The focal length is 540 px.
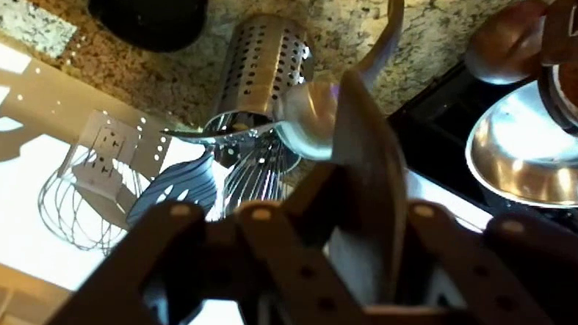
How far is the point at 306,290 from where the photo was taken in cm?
9.5

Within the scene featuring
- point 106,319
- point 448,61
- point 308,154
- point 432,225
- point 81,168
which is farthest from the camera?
point 448,61

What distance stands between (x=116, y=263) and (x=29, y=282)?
0.189m

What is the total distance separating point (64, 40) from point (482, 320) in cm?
73.7

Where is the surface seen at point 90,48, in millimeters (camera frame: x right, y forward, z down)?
(-275, 724, -159)

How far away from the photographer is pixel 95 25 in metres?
0.714

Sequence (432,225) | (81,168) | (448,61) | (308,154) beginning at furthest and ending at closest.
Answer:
(448,61)
(81,168)
(308,154)
(432,225)

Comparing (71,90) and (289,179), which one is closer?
(71,90)

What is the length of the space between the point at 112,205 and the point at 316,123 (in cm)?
28.2

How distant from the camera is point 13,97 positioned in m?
0.641

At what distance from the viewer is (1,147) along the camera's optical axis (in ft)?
1.964

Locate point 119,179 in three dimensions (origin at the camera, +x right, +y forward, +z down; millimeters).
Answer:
(-209, 648, 21)

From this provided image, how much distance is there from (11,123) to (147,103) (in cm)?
20.2

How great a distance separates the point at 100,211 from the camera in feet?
2.029

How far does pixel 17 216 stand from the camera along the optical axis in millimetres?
566

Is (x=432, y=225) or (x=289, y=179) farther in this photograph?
(x=289, y=179)

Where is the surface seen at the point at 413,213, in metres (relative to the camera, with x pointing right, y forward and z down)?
(0.029, 0.129, 0.012)

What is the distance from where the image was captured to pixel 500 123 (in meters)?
0.735

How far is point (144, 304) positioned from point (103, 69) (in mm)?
711

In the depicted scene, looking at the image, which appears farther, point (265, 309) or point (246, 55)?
point (246, 55)

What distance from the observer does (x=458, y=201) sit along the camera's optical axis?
29.74 inches

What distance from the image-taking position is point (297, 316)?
88 millimetres

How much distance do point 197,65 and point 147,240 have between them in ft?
2.240
